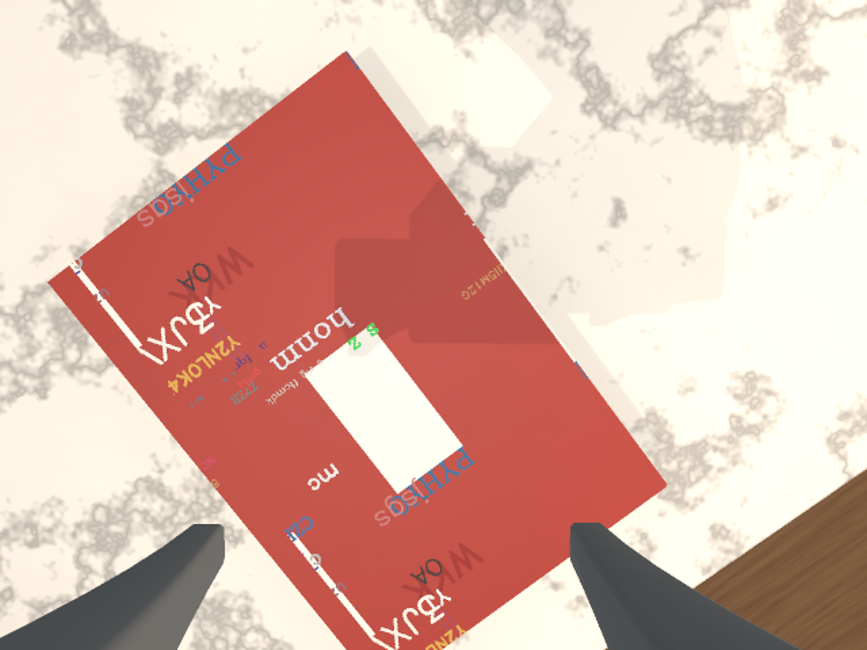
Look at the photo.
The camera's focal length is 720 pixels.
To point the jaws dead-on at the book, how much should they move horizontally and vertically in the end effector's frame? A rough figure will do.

Left: 17 mm / up: 17 mm

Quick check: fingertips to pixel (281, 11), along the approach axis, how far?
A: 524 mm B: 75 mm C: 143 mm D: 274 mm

C

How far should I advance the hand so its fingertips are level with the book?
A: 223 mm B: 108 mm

B

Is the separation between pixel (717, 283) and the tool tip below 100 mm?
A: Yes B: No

B

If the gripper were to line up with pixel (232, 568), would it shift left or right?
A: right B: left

B

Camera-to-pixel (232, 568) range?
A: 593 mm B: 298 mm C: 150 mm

B

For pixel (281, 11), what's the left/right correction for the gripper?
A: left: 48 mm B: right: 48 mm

A

